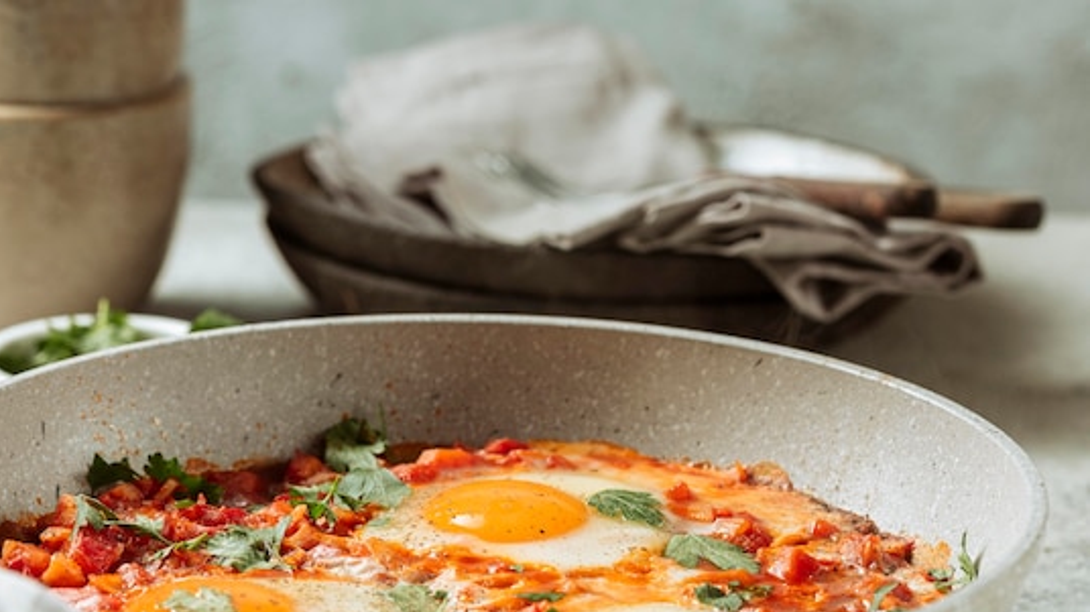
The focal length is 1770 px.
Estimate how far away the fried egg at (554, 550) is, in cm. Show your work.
Edges: (361, 535), (668, 535)
Actual span ≈ 38.3 cm
Span in the image = 668 - 361 = 307 px
Depth = focal length * actual span / span in the image = 1770 * 38.3 / 307 = 220.8 cm
